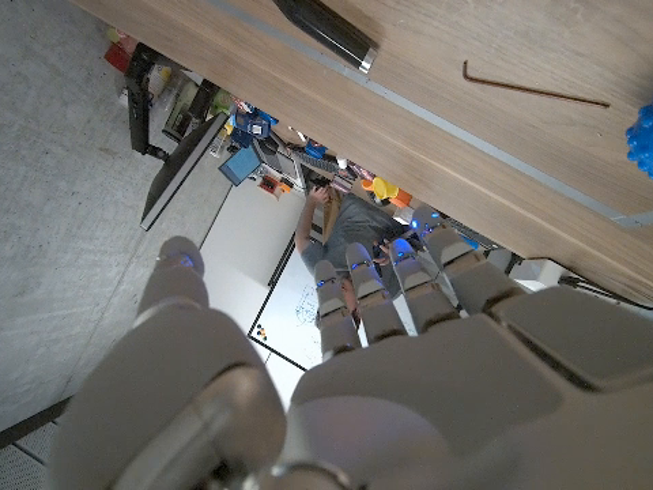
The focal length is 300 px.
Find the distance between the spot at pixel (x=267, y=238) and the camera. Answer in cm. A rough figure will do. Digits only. 237
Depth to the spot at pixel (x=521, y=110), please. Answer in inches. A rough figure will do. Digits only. 12
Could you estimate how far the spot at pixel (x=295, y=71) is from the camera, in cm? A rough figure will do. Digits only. 45
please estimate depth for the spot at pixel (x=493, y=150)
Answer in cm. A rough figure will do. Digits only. 39
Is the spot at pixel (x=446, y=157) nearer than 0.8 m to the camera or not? yes
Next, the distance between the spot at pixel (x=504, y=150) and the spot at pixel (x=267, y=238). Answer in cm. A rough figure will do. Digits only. 210
